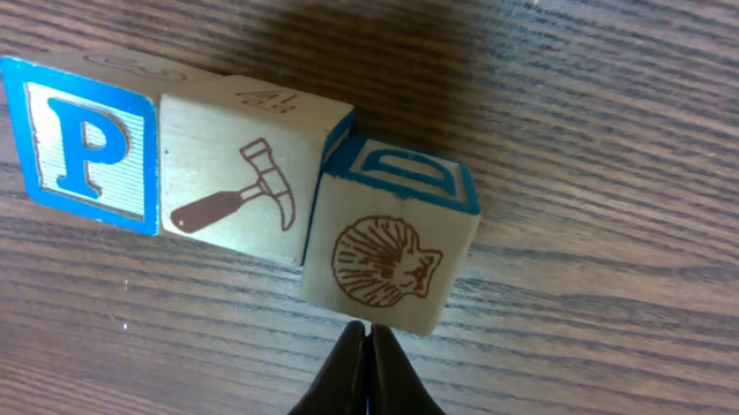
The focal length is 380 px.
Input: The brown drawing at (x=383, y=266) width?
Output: 0.8 inches wide.
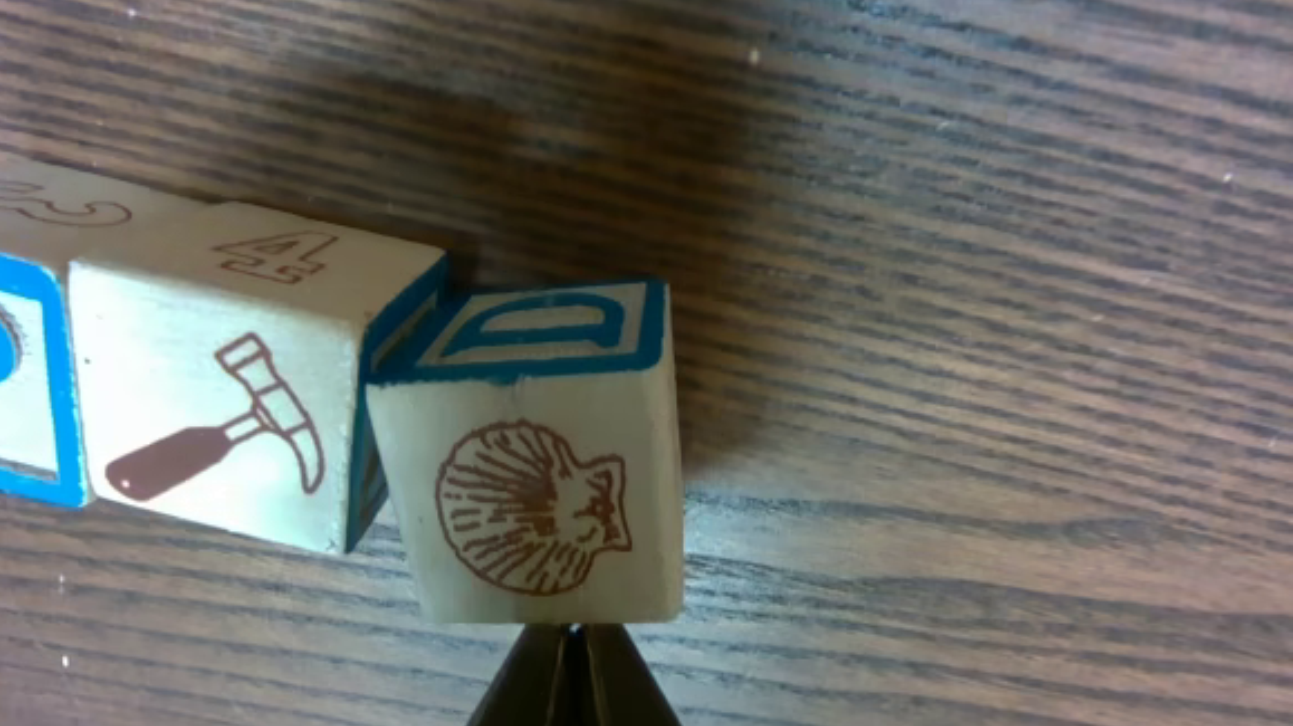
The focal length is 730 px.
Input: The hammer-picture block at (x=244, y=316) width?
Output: 1.2 inches wide.
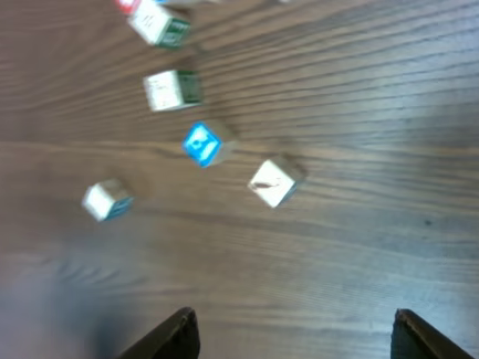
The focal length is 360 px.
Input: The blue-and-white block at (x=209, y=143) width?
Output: 1.6 inches wide.
